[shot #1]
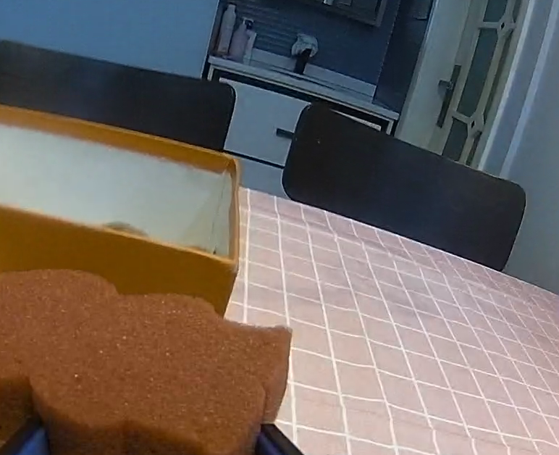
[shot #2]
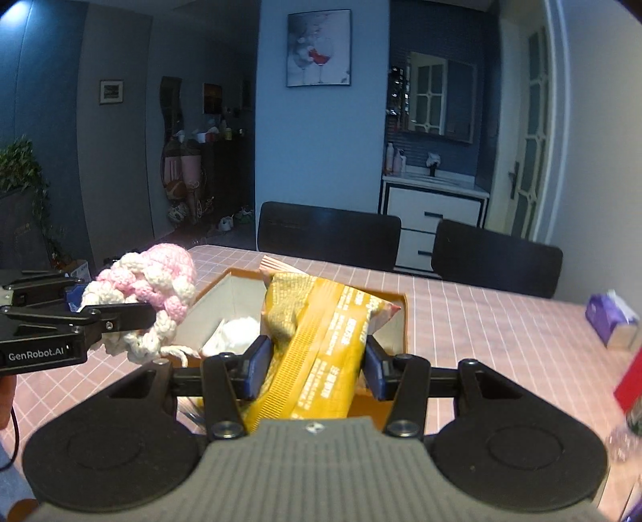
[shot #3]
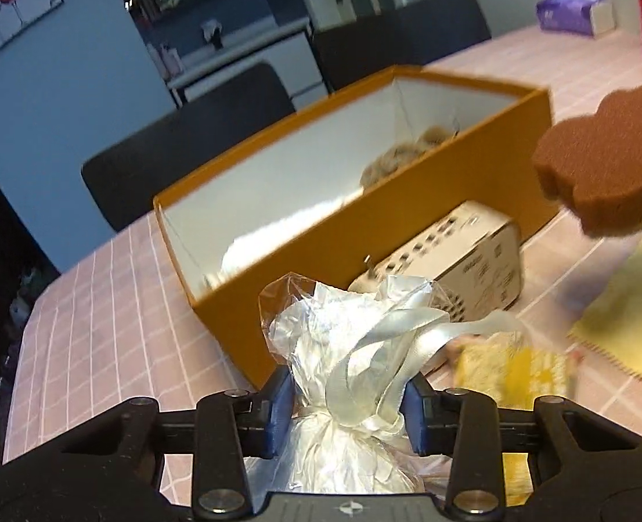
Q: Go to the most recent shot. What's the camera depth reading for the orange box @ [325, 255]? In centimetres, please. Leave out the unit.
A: 24.4
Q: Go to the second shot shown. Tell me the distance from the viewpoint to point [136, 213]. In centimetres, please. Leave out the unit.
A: 232.9
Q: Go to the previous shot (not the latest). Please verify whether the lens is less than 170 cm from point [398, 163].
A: no
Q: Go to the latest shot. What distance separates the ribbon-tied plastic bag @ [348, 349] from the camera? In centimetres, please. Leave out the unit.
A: 13.9
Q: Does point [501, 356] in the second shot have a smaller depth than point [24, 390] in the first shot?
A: no
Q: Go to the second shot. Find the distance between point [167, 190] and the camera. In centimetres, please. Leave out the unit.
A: 260.9
